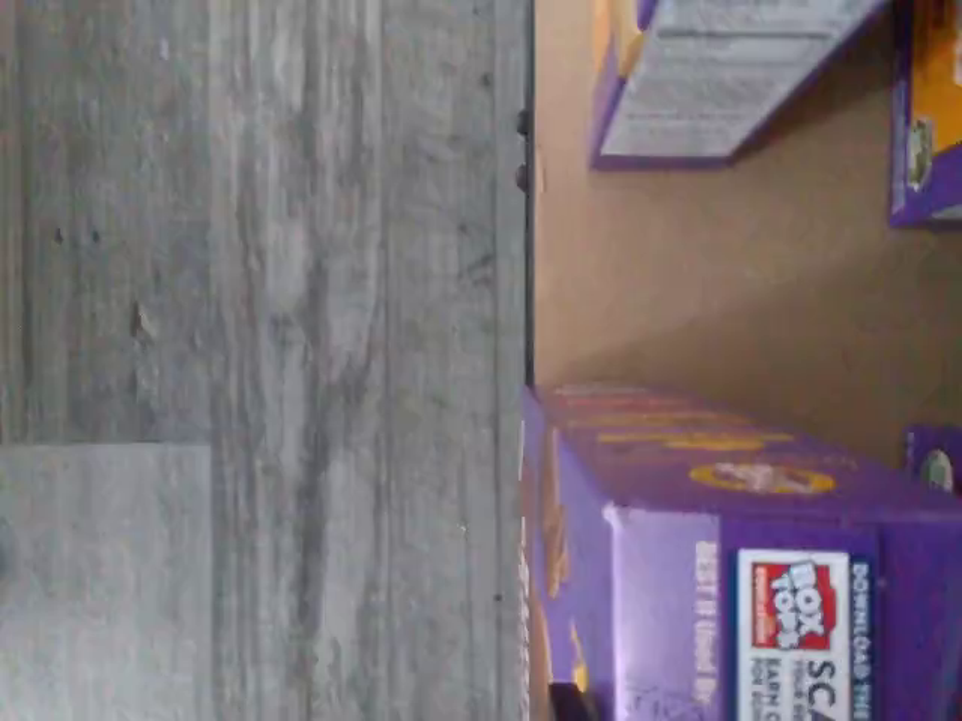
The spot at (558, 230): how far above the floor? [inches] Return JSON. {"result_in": 3}
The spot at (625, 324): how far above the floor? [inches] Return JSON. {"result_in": 3}
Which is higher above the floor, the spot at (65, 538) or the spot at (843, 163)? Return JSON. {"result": "spot at (843, 163)"}
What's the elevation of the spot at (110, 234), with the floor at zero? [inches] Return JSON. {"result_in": 0}
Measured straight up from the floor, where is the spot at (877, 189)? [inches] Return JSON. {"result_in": 3}
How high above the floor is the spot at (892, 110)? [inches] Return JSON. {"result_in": 3}
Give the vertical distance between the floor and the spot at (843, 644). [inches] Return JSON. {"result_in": 11}
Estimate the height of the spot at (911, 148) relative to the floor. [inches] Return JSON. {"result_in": 3}
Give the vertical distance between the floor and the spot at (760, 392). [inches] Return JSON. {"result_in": 3}
